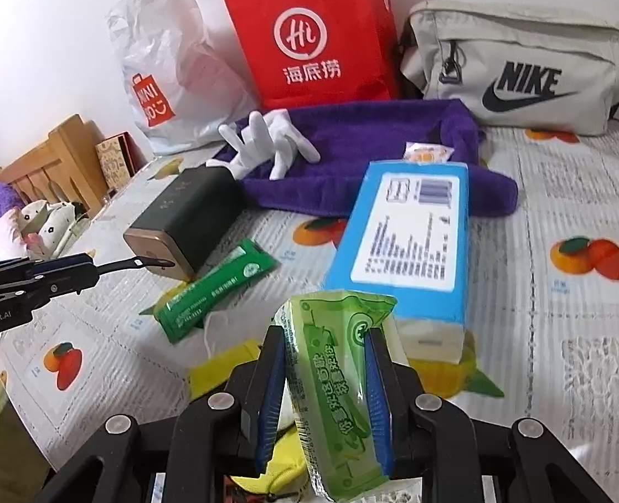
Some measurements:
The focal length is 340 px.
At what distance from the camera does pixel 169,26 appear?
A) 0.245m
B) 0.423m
B
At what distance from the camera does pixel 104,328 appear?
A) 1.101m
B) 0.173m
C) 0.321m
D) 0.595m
C
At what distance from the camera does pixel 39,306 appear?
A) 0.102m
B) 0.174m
B
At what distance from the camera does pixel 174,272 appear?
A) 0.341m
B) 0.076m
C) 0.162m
A
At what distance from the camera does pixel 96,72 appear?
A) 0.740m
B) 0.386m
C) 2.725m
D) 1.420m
A
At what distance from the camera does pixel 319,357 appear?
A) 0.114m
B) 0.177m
A
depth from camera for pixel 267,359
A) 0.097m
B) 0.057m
A
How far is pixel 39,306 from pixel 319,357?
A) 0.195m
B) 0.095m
A
